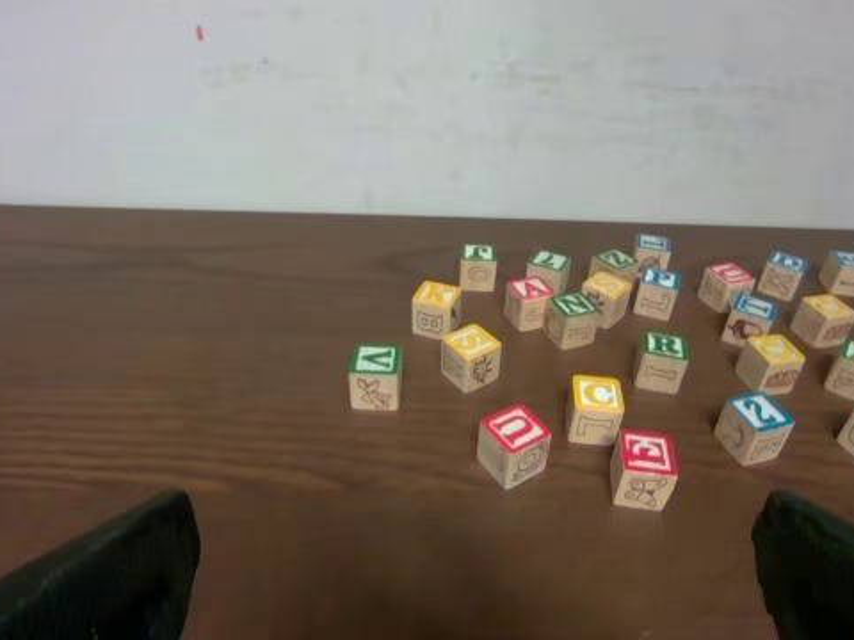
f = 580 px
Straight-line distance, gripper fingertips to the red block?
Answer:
23.5 cm
